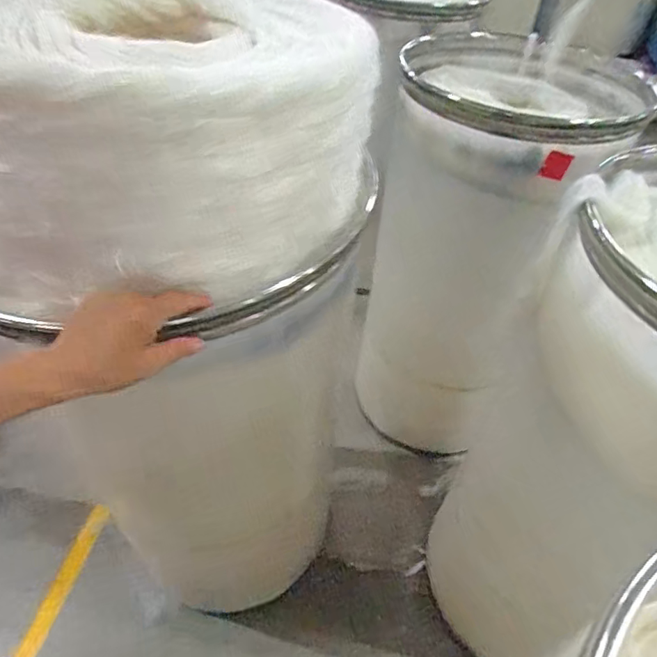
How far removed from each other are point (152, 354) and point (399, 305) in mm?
1109

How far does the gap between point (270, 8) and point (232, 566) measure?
3.965 feet

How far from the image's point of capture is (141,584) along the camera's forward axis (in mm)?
1283

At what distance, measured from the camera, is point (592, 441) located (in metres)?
1.041

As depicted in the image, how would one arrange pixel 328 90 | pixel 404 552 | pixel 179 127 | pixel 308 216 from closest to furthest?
1. pixel 179 127
2. pixel 328 90
3. pixel 308 216
4. pixel 404 552

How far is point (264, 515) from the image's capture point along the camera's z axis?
1330 millimetres

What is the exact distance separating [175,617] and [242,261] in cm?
111.9

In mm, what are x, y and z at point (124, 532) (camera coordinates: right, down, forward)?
(-525, 525, 1322)

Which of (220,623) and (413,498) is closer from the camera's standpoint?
(220,623)

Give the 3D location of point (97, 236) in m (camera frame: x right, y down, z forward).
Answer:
(-0.188, -0.075, 0.413)

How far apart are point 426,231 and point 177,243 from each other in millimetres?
961

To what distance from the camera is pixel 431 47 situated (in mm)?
1194

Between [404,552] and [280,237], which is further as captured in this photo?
[404,552]

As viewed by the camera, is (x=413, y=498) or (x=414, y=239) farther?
(x=413, y=498)

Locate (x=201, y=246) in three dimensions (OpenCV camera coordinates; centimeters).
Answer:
(-11.3, -7.3, 45.1)

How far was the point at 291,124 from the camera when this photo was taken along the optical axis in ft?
1.412

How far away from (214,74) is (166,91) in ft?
0.182

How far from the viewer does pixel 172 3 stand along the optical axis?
0.555 meters

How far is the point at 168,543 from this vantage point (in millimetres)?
1315

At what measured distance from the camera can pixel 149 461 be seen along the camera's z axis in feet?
4.551

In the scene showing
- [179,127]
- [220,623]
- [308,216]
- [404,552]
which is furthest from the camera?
[404,552]

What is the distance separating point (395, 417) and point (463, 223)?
634 mm

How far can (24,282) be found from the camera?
0.455 m
